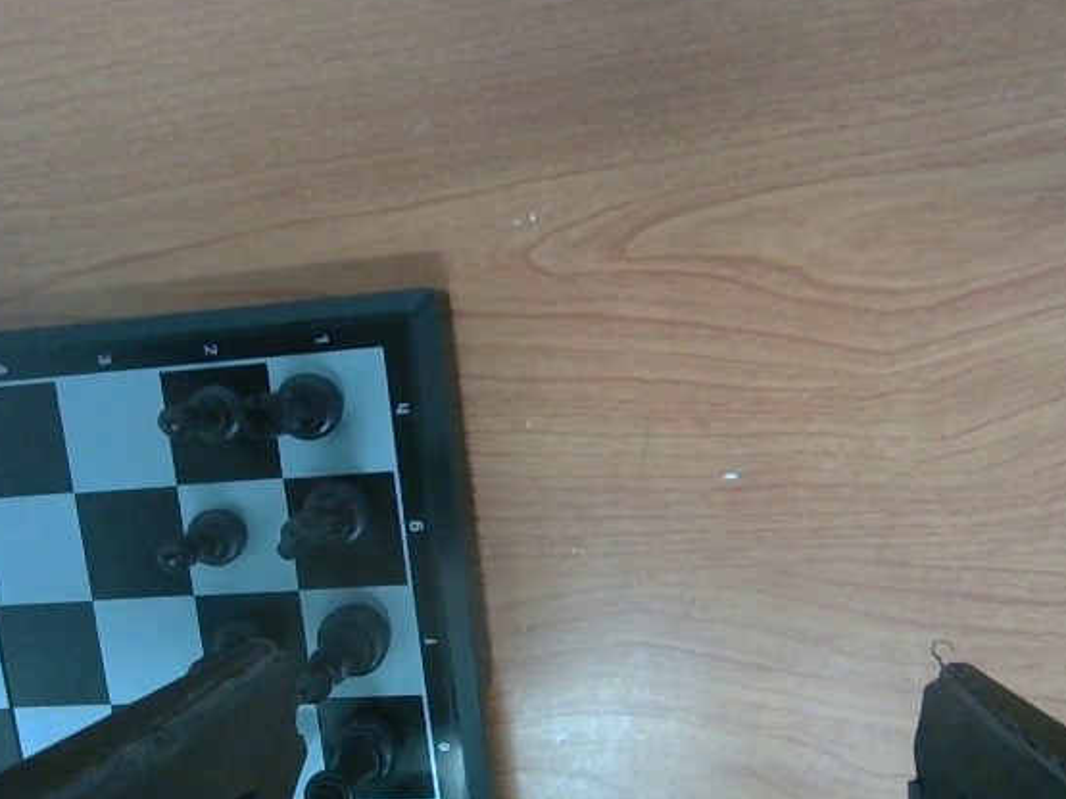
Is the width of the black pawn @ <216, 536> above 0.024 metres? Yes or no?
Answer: No.
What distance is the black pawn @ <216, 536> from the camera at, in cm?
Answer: 20.0
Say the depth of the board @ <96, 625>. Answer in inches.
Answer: 8.5
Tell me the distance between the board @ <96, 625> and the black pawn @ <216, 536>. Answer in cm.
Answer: 5.3
